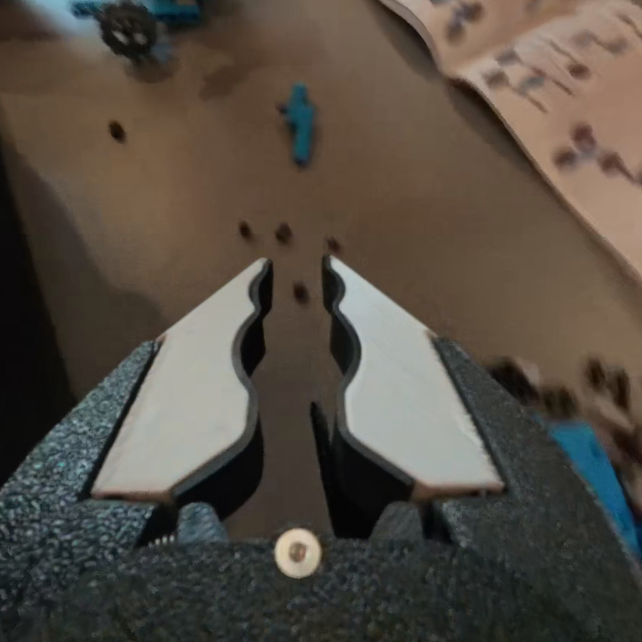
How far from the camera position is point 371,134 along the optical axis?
0.257m

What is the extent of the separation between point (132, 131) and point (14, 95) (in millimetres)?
100

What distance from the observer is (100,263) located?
0.770 feet

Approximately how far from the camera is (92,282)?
0.759 feet

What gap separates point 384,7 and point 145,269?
0.263 metres

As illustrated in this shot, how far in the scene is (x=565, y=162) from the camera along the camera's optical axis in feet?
0.798

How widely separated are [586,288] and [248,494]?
22.7 cm

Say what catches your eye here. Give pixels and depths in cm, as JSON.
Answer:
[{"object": "loose blue beam", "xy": [301, 127], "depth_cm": 24.7}, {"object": "open instruction booklet", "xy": [545, 96], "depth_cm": 24.8}]

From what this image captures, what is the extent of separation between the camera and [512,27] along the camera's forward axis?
0.887ft

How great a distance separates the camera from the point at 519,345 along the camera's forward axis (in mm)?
220

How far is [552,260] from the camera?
0.233 meters

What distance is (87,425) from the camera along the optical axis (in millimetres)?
73

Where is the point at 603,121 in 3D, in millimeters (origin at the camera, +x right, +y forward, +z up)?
(176, 249, 126)

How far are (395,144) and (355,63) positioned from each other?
75 mm

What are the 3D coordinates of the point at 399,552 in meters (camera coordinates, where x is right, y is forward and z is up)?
(0.010, 0.054, -0.030)
